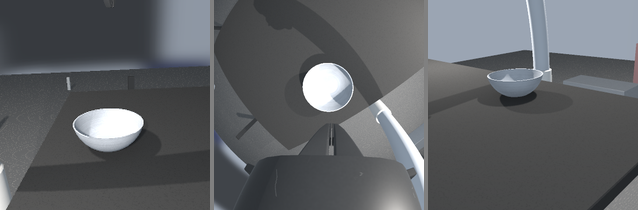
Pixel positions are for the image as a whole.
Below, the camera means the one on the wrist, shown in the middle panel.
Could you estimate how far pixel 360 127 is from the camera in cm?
133.7

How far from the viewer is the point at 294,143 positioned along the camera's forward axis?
62.7 centimetres

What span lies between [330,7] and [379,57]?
30.6 centimetres

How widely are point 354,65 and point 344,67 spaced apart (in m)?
0.04

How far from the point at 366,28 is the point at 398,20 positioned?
185 millimetres

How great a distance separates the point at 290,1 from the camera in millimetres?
282

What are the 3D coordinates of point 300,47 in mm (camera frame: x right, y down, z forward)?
(-81, -241, 382)

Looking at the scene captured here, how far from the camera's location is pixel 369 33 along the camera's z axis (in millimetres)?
309

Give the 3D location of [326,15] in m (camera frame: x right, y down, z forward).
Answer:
(0.023, -0.366, 0.306)

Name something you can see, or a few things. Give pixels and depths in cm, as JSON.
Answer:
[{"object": "bowl", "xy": [327, 87], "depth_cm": 43.5}]

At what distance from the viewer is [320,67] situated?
0.37 metres

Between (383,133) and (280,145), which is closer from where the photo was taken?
(383,133)

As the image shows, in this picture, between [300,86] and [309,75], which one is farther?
[300,86]

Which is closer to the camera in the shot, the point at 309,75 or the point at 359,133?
the point at 309,75

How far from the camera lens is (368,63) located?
366 millimetres

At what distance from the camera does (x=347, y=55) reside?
36.7cm

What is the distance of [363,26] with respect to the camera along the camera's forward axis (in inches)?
11.84

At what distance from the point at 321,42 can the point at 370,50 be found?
0.20m
